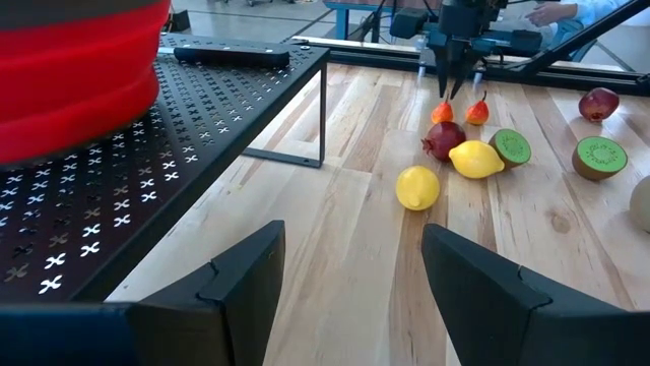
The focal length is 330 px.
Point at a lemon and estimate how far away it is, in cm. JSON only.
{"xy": [474, 158], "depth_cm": 36.9}
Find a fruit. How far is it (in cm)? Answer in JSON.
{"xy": [445, 136], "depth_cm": 39.8}
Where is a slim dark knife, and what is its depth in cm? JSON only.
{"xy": [231, 55], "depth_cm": 28.4}
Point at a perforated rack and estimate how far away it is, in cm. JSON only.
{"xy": [93, 204], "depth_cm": 14.4}
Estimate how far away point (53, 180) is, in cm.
15.8
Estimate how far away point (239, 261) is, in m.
0.076
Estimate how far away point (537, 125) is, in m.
0.497
